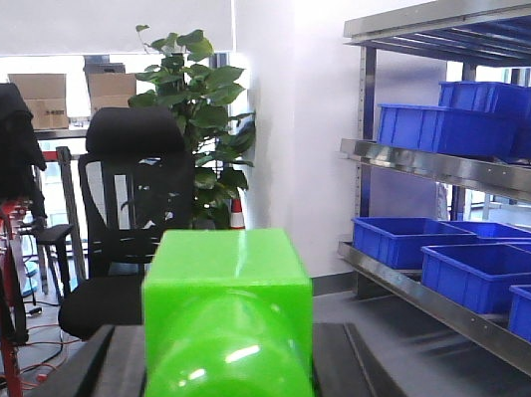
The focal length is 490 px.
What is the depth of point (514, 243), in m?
2.060
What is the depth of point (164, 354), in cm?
8.0
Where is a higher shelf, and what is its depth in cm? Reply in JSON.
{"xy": [419, 158], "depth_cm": 182.8}
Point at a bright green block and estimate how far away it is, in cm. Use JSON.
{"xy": [228, 349], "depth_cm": 7.6}
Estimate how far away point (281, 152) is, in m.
2.443
